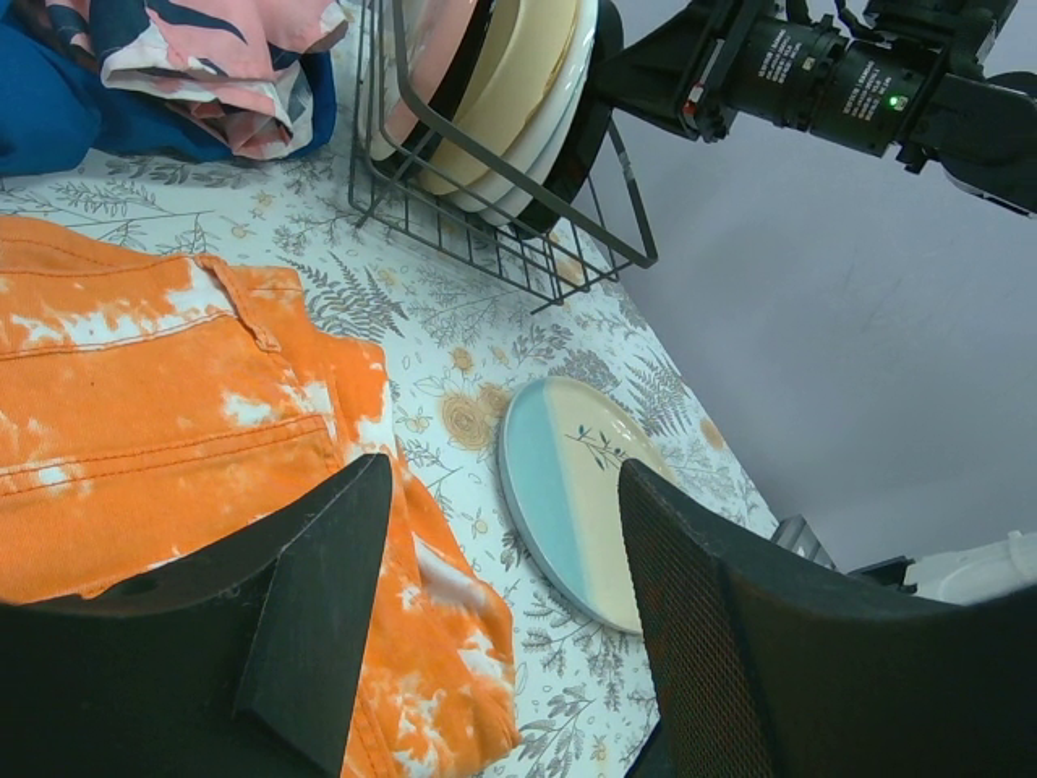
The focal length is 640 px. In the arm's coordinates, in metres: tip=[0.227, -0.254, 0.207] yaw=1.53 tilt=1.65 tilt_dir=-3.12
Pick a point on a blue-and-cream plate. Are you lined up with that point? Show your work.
Blue-and-cream plate: pixel (567, 438)
Spot straight below the gripper: (195, 692)
Error right in the picture ≈ 0.203 m
Error up in the picture ≈ 0.237 m
Picture right, in the arm's axes = (cos(yaw), sin(yaw)) = (cos(1.53), sin(1.53)) = (0.041, 0.999)
Picture up, in the arm's axes = (-sin(yaw), cos(yaw)) = (-0.999, 0.041)
Move = error right · picture right + error up · picture up = 0.203 · (0.041, 0.999) + 0.237 · (-0.999, 0.041) = (-0.228, 0.213) m
Goal = tip + move = (0.227, -0.254) + (-0.228, 0.213) = (-0.001, -0.041) m
Length of the move = √((-0.228)² + 0.213²) = 0.312 m
Lined up (within 0.02 m)? 0.312 ≥ 0.02, so no
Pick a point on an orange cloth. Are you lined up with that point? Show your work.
Orange cloth: pixel (179, 401)
Spot straight below the gripper: (195, 692)
Error right in the picture ≈ -0.057 m
Error up in the picture ≈ 0.093 m
Picture right, in the arm's axes = (cos(yaw), sin(yaw)) = (cos(1.53), sin(1.53)) = (0.041, 0.999)
Picture up, in the arm's axes = (-sin(yaw), cos(yaw)) = (-0.999, 0.041)
Move = error right · picture right + error up · picture up = -0.057 · (0.041, 0.999) + 0.093 · (-0.999, 0.041) = (-0.095, -0.053) m
Goal = tip + move = (0.227, -0.254) + (-0.095, -0.053) = (0.132, -0.307) m
Length of the move = √((-0.095)² + (-0.053)²) = 0.109 m
Lined up (within 0.02 m)? 0.109 ≥ 0.02, so no
